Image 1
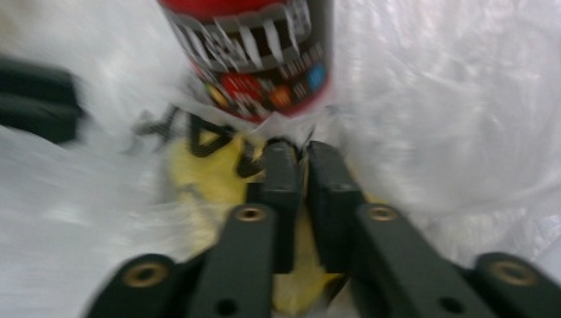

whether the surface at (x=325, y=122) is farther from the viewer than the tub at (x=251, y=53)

Yes.

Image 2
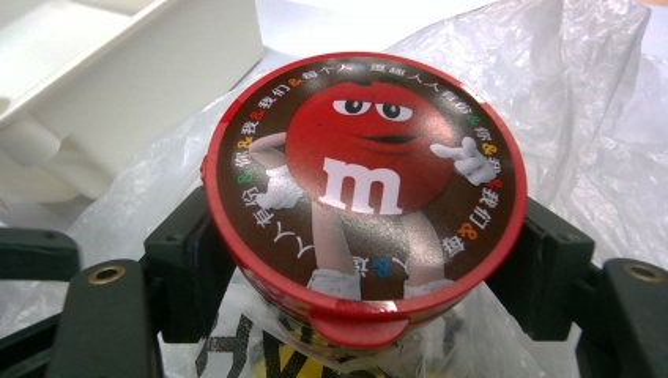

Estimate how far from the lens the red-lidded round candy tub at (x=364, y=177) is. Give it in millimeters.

72 mm.

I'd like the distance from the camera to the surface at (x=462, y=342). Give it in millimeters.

135 mm.

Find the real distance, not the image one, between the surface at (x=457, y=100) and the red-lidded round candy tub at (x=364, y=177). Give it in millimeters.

34 mm.

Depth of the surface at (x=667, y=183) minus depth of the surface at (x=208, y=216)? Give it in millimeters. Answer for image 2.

99 mm.

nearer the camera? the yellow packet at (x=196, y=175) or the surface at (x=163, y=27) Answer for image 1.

The yellow packet at (x=196, y=175).

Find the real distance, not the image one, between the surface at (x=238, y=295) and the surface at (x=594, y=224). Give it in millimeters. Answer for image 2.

171 mm.

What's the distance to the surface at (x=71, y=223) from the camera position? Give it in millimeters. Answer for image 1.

137 mm.

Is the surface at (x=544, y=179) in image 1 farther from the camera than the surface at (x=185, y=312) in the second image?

Yes.

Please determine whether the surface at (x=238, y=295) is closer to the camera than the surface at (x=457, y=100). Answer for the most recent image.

No.

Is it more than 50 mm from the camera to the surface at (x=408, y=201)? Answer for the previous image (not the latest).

Yes.

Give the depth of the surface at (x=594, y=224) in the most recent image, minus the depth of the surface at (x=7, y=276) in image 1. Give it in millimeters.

35 mm.

